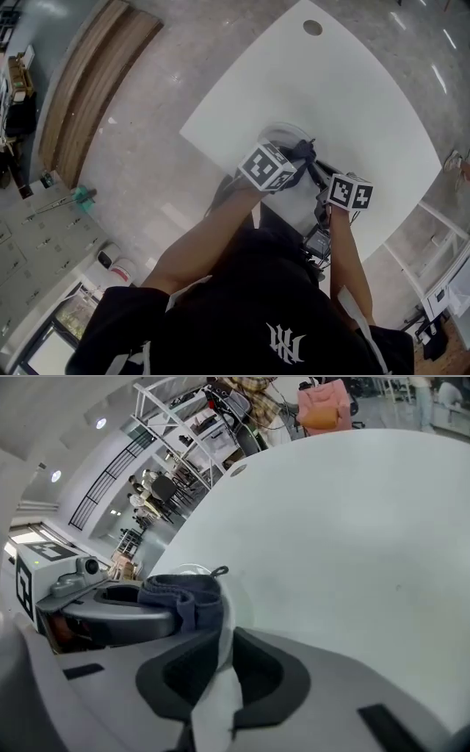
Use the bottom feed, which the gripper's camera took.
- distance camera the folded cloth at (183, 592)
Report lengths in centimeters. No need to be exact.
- 10 cm
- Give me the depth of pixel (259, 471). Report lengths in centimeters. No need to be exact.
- 26 cm
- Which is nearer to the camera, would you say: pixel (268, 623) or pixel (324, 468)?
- pixel (268, 623)
